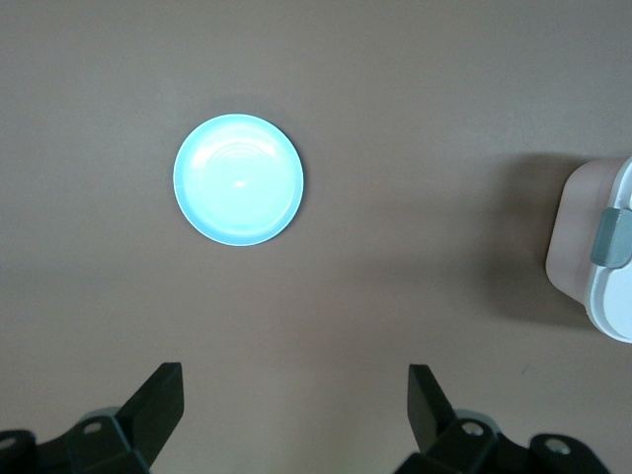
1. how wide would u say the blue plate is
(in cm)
18.4
